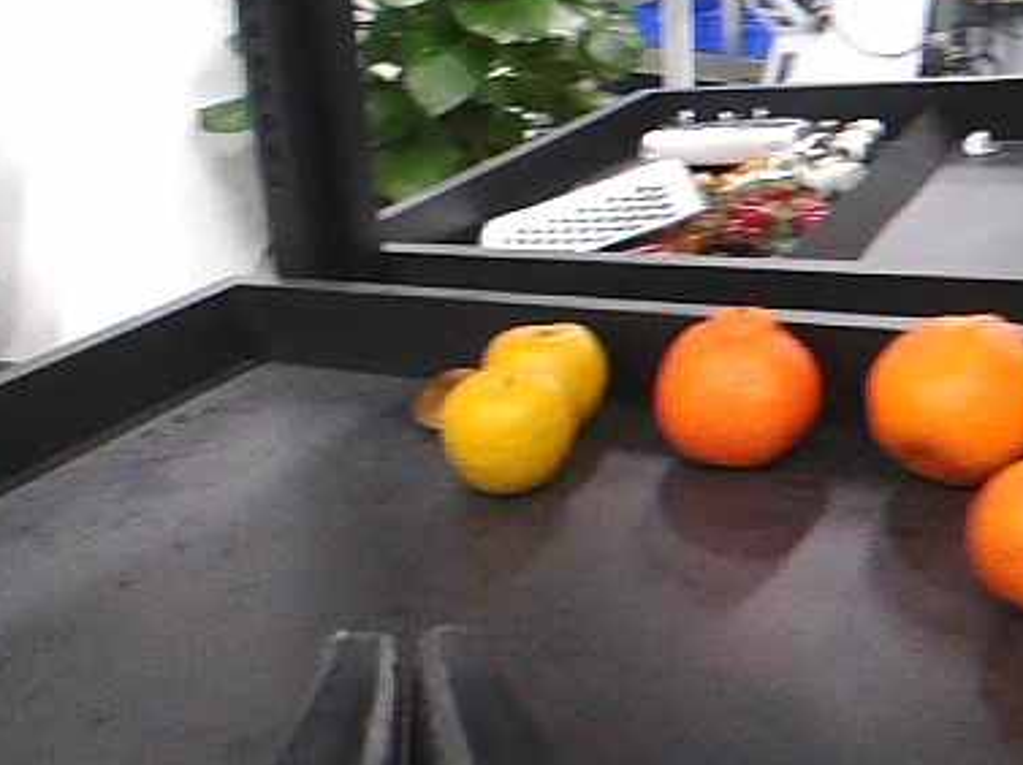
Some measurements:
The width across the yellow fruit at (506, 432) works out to 8 cm.
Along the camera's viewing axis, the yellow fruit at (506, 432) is 82 cm out.
